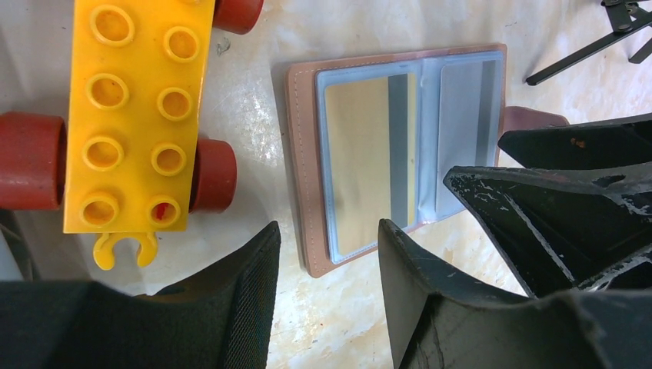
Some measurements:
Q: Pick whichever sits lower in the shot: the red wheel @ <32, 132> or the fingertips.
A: the fingertips
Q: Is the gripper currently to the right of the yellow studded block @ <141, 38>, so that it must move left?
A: yes
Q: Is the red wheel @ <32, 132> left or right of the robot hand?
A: left
